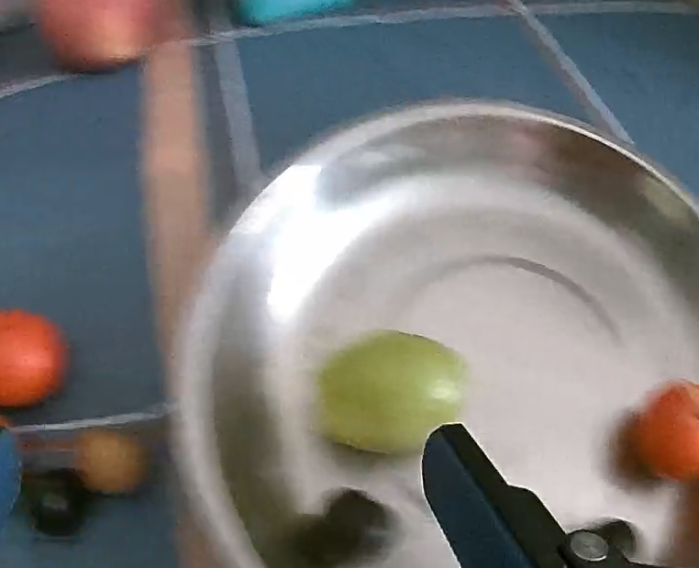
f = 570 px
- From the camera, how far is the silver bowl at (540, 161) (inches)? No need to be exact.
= 10
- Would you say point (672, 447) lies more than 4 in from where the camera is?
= yes
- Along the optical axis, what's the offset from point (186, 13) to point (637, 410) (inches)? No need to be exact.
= -5
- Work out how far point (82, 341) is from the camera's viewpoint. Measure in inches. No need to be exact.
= 8
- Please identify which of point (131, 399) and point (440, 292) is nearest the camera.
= point (131, 399)
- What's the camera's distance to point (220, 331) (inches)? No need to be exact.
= 7
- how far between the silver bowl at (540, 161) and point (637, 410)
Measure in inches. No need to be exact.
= 5
